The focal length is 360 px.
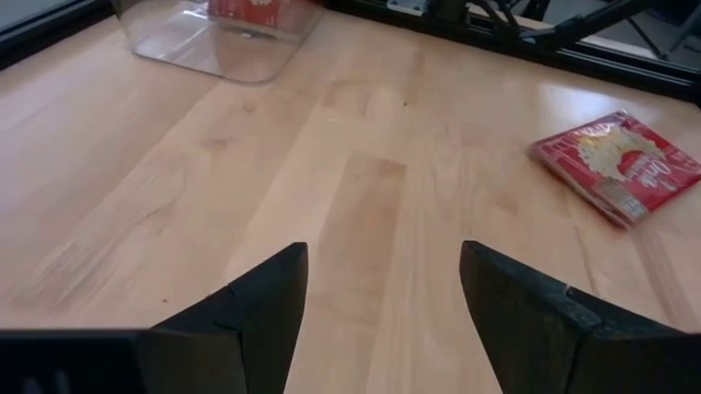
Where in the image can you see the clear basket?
[208, 44]

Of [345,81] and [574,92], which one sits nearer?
[345,81]

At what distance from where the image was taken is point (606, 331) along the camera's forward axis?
57mm

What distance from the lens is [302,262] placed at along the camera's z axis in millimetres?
96

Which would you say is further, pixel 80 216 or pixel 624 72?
pixel 624 72

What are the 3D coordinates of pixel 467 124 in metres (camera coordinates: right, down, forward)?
(0.112, -0.075, 0.350)

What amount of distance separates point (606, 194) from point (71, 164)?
0.401 meters

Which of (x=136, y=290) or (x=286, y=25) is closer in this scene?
(x=136, y=290)

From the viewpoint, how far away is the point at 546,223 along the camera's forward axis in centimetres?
27.4

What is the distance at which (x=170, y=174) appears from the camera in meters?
0.248

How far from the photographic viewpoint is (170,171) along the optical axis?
0.818ft

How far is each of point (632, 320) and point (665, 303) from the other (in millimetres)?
247

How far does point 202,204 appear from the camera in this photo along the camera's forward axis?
0.235 metres

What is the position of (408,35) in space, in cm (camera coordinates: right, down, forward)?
(7.3, -22.0, 47.1)

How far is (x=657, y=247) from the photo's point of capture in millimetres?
275

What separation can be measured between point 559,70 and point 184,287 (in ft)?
1.684

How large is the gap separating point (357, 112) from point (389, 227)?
0.136 m

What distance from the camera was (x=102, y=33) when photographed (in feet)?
1.161
